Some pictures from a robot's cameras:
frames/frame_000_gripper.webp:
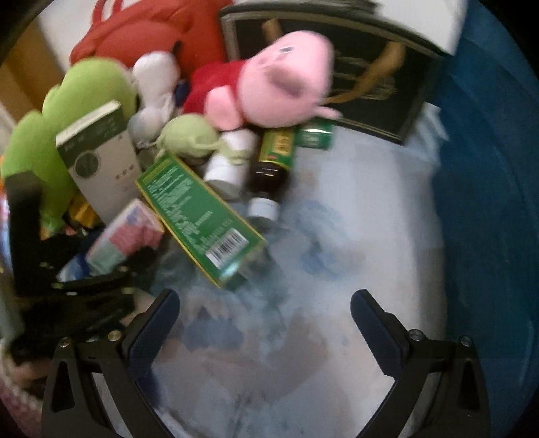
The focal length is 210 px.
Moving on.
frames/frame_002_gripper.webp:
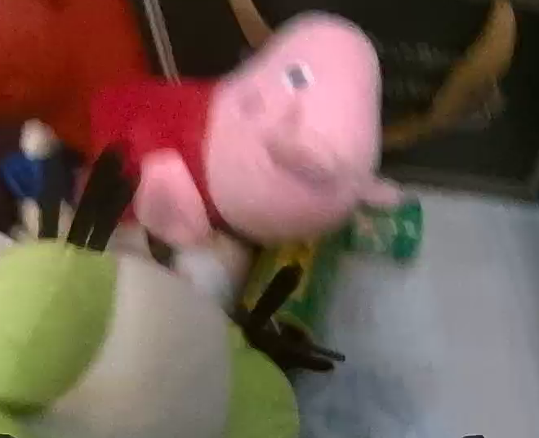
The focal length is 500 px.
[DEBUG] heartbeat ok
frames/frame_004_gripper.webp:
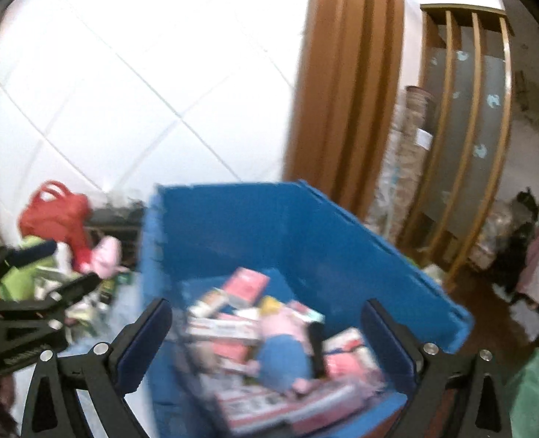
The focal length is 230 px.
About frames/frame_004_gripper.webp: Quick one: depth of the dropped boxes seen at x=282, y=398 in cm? 29.6 cm
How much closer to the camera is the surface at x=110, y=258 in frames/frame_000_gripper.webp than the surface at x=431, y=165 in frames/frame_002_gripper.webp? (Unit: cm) 19.0 cm
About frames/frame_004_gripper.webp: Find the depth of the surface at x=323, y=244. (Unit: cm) 54.2 cm
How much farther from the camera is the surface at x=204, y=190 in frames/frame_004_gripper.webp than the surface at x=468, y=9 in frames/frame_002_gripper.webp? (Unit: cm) 31.5 cm
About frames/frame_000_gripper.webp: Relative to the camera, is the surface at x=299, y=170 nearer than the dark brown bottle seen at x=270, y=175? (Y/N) N
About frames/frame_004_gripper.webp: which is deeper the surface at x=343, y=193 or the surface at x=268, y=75 the surface at x=343, y=193
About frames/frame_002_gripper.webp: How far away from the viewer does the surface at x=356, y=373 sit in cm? 27.6 cm
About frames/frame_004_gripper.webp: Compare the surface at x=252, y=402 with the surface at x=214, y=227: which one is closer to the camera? the surface at x=252, y=402
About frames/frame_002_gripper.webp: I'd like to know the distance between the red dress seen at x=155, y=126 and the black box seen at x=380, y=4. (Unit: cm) 13.8 cm
